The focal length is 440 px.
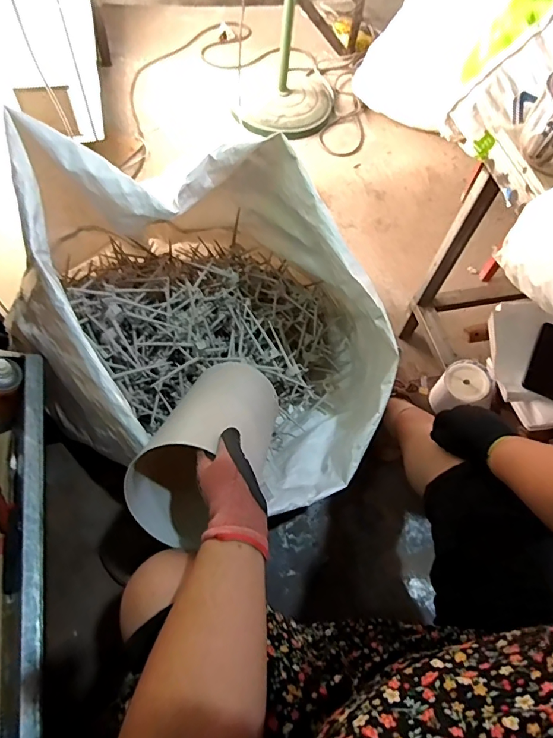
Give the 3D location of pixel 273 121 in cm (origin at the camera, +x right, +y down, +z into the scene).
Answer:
(-1.3, -91.8, 170.1)

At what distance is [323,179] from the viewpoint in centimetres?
162.6

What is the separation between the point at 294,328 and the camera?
105.3 cm

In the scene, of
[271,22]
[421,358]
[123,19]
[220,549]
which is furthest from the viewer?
[271,22]

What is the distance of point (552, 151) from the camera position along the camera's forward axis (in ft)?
2.401

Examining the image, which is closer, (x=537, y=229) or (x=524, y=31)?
(x=537, y=229)

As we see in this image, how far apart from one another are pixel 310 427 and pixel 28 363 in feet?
1.777

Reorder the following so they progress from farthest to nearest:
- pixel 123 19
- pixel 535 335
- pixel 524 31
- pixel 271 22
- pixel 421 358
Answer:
pixel 271 22 → pixel 123 19 → pixel 421 358 → pixel 524 31 → pixel 535 335

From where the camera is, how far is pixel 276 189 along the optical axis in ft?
2.847

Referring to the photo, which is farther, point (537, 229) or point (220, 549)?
point (537, 229)

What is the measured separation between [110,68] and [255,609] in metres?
2.127

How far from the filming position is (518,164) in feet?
2.587

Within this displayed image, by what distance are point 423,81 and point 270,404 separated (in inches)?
60.37

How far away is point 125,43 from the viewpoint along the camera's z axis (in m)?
1.845

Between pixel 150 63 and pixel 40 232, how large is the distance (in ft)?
5.290

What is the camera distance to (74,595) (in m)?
0.773

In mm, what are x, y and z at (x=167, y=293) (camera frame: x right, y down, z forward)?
(-233, -159, 949)

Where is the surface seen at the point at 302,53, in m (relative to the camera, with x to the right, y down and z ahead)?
(0.109, -1.343, 1.970)

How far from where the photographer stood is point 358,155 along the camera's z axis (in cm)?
171.1

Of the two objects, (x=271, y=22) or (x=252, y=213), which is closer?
(x=252, y=213)

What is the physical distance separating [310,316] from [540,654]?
82.4cm

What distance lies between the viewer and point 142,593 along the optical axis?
428mm

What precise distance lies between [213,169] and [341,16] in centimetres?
187.8
